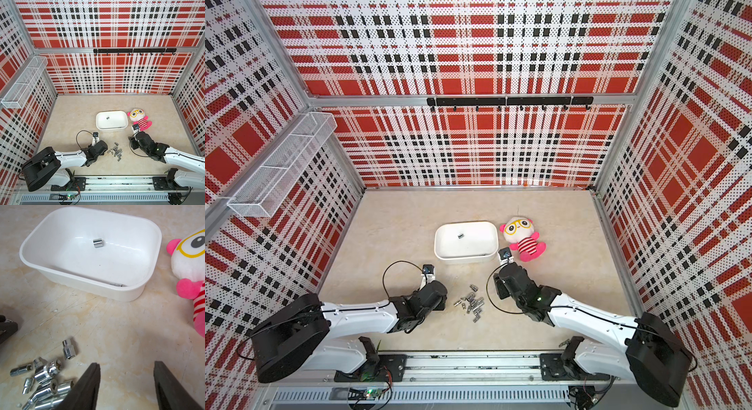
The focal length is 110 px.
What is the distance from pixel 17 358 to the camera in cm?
23.2

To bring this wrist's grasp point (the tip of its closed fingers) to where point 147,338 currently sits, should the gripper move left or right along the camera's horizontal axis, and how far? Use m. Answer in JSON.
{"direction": "right", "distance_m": 0.061}

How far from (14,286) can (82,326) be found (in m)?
0.191

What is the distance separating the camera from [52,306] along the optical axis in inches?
10.24

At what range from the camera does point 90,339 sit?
21.7 centimetres

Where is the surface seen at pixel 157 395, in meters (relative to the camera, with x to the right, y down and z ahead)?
(0.042, 0.062, 0.081)

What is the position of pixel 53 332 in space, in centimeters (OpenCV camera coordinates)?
(-8.7, 4.3, 23.7)

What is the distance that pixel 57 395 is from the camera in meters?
0.189

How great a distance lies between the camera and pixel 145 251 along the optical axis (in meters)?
0.253

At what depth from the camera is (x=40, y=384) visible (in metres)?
0.195

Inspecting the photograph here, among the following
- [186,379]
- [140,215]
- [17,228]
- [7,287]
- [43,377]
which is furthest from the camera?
[17,228]

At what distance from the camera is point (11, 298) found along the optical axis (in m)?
0.289

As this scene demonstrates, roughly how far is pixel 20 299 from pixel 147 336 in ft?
0.899

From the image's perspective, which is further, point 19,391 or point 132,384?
point 19,391

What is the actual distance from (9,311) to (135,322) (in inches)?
10.15

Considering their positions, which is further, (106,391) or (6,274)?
(6,274)

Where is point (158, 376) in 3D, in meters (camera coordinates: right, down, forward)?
(0.041, 0.047, 0.078)

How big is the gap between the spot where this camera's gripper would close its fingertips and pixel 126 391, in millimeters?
106

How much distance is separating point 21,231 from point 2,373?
1.160ft

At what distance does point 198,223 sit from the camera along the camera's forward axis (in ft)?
0.906

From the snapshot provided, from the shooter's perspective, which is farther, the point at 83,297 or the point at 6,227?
the point at 6,227

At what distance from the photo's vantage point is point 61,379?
20.2 centimetres

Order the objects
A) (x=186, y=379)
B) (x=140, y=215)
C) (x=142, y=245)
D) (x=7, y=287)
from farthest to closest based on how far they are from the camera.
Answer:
(x=140, y=215)
(x=7, y=287)
(x=142, y=245)
(x=186, y=379)

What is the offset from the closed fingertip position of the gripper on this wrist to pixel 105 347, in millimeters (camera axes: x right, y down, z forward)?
(-12, 15, 111)

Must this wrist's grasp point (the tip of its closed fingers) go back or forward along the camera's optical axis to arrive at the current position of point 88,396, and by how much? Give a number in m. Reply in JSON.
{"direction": "back", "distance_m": 0.020}

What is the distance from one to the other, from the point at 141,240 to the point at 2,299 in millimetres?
325

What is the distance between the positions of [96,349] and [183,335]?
0.508 feet
